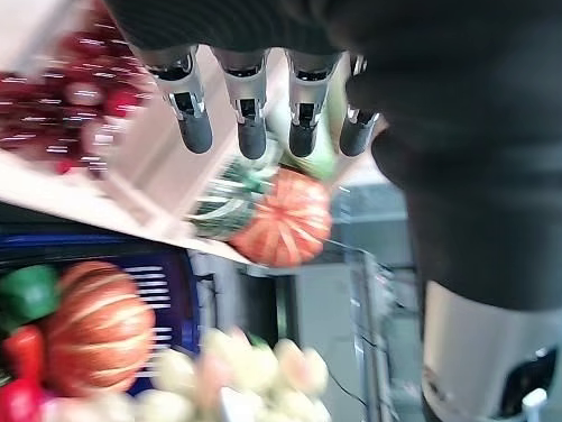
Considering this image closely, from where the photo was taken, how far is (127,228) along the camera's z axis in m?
0.36

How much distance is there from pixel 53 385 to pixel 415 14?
2.154ft

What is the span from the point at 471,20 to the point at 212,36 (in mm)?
52

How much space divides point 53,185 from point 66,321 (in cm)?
30.6

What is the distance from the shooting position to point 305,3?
0.06 m

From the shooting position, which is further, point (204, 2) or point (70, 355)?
point (70, 355)

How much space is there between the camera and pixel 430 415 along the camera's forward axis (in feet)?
0.32

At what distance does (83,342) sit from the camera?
0.51 m

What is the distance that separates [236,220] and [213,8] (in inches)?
18.73

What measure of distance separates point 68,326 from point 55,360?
0.186ft

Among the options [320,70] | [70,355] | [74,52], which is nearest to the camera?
[320,70]

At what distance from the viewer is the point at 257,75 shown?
0.468 feet

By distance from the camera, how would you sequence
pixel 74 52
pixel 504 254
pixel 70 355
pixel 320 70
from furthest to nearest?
pixel 70 355 > pixel 74 52 > pixel 320 70 > pixel 504 254

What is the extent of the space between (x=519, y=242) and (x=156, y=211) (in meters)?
0.40

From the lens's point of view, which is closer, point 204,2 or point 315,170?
point 204,2

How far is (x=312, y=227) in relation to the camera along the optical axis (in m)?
0.70

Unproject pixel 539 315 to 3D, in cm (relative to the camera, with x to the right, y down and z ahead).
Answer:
(4.9, 2.0, 6.7)

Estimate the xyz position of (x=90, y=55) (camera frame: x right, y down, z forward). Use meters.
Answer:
(-0.181, -0.147, 0.343)

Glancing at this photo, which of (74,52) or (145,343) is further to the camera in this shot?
(145,343)

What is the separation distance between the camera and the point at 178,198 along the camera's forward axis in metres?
0.44

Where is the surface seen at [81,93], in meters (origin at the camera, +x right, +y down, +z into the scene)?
(-0.183, -0.107, 0.329)

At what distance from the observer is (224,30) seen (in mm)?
76

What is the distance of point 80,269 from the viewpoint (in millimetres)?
551
